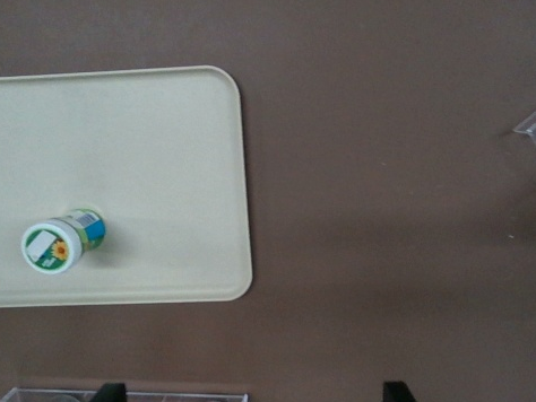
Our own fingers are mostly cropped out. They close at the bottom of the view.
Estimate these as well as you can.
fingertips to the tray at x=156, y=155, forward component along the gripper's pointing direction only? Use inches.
14.0 in from the fingertips.
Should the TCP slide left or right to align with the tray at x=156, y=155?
I'm going with left.
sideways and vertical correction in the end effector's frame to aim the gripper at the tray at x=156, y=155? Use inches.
It's 5.4 in to the left and 3.9 in up in the gripper's frame.
